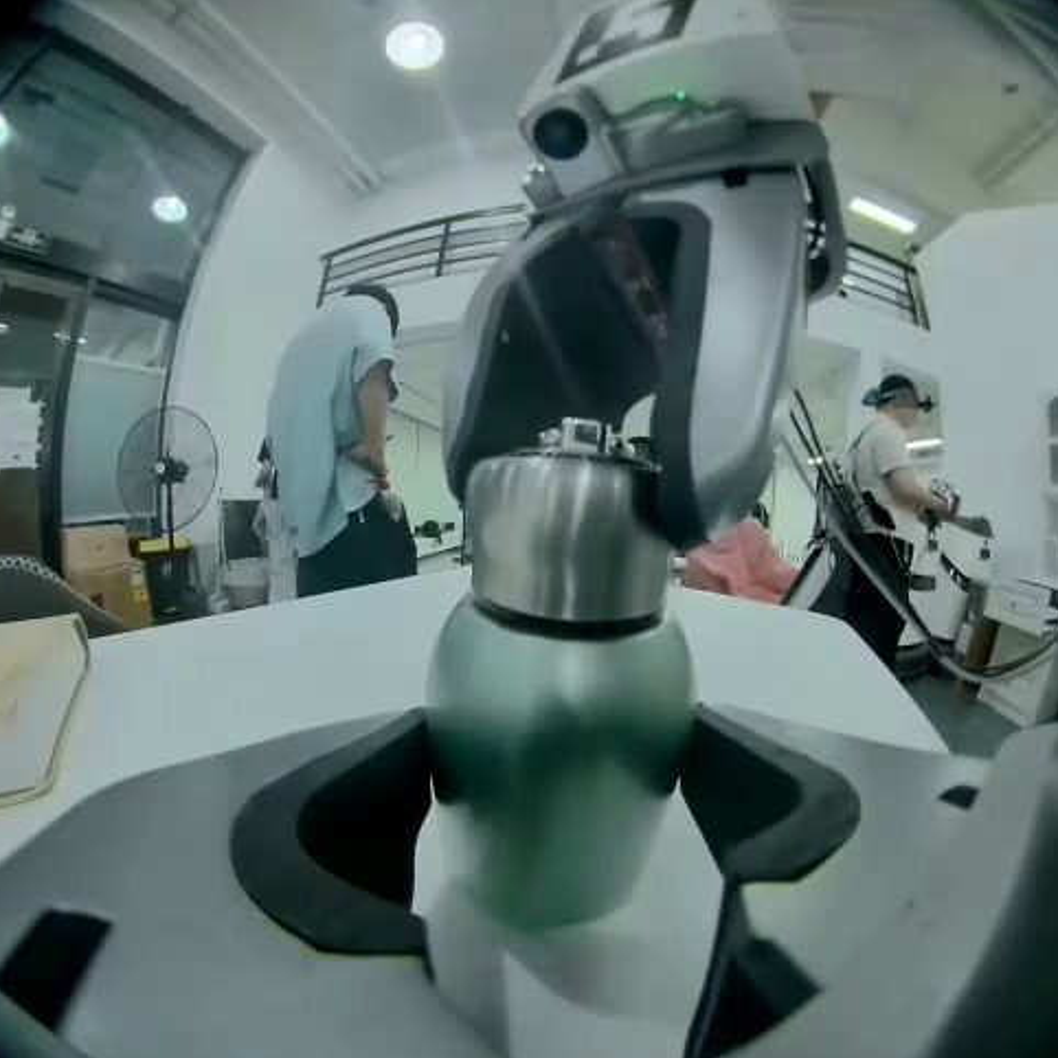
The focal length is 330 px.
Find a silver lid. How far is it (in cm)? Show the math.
Location: (567, 547)
Endpoints: (472, 531), (641, 516)
Apparent size = √((641 - 472)² + (531 - 516)²) = 170 px
Real size ≈ 3.9 cm
Depth = focal length · real size / apparent size = 330 · 3.9 / 170 = 7.6 cm
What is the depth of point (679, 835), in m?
0.102
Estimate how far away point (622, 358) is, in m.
0.117
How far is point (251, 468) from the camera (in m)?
2.287
